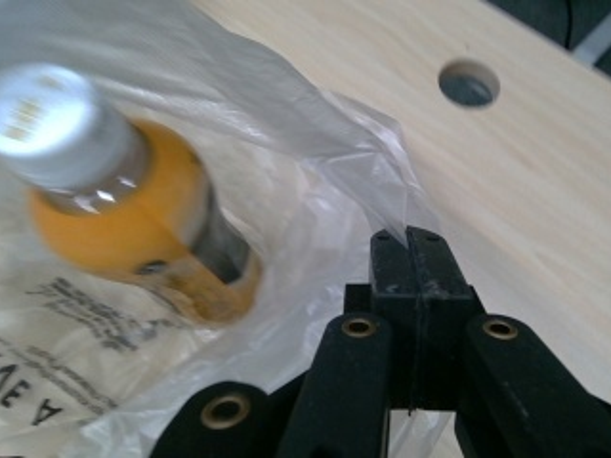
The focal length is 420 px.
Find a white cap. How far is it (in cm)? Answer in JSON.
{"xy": [42, 121], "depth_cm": 10.3}
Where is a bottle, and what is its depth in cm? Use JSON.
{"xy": [128, 218], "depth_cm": 13.0}
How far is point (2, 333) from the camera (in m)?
0.230
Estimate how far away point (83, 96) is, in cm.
10.8
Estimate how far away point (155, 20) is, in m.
0.328
